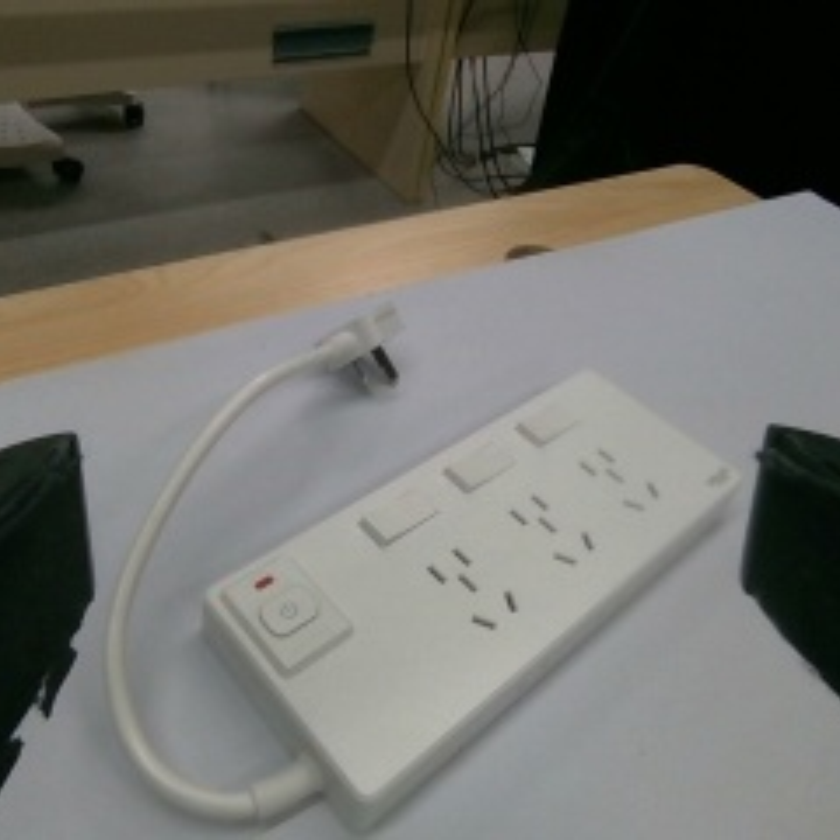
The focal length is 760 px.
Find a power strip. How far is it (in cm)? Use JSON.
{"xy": [470, 568], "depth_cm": 26.9}
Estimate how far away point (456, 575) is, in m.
0.266
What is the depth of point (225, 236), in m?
1.659
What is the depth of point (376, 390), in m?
0.372
